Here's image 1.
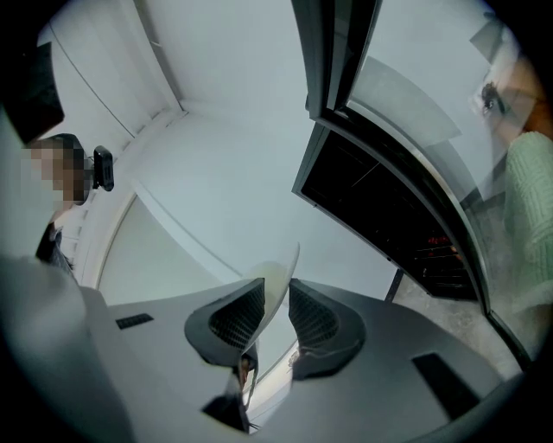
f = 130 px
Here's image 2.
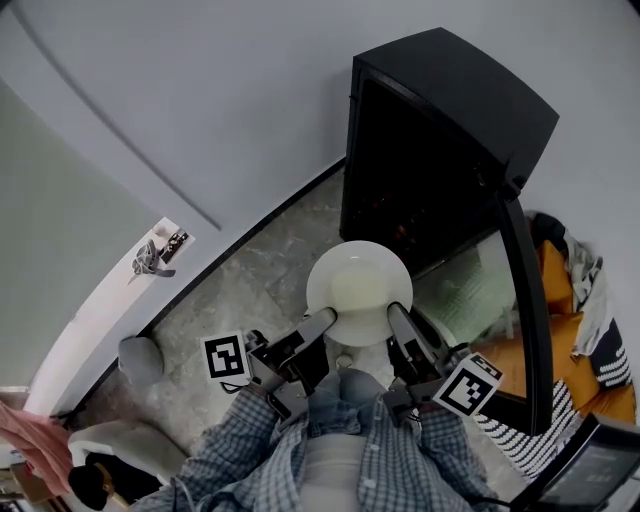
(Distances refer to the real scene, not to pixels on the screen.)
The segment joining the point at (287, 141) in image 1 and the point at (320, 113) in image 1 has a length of 84.3 cm.
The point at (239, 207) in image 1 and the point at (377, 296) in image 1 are 106.6 cm apart.
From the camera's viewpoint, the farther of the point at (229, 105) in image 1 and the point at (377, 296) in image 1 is the point at (229, 105) in image 1.
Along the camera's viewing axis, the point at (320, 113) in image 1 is 12.8 cm out.
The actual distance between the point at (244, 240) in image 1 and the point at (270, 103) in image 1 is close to 83.3 cm.
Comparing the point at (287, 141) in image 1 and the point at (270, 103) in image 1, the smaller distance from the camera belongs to the point at (270, 103) in image 1.
